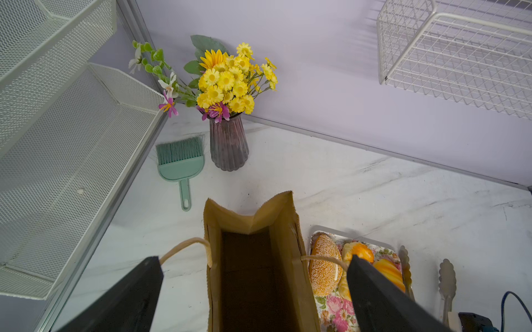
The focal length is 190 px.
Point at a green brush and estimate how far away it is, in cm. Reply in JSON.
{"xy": [181, 160], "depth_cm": 51.3}
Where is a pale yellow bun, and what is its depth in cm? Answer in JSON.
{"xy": [324, 271], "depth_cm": 39.4}
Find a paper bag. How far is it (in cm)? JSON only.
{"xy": [261, 298], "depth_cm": 38.6}
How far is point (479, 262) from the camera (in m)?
0.46
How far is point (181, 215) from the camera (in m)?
0.46
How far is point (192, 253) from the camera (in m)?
0.42
